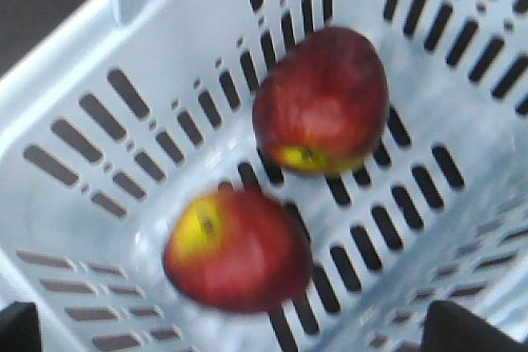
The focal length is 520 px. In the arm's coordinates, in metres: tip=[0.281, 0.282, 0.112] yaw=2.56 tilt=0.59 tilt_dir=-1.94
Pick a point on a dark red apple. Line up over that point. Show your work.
Dark red apple: at (323, 102)
Where the gripper would land: (271, 327)
Offset right in the image ≈ 0.028 m
Offset up in the image ≈ 0.113 m
Image right, in the arm's axes = (cos(yaw), sin(yaw)) = (cos(2.56), sin(2.56)) = (-0.836, 0.549)
Image up, in the arm's axes = (-sin(yaw), cos(yaw)) = (-0.549, -0.836)
Move = offset right * image right + offset up * image up = 0.028 * (-0.836, 0.549) + 0.113 * (-0.549, -0.836) = (-0.085, -0.079) m
New position = tip + move = (0.281, 0.282) + (-0.085, -0.079) = (0.196, 0.203) m
Distance to move = sqrt((-0.085)^2 + (-0.079)^2) = 0.116 m
Lined up already (within 0.02 m)? 0.116 >= 0.02, so no
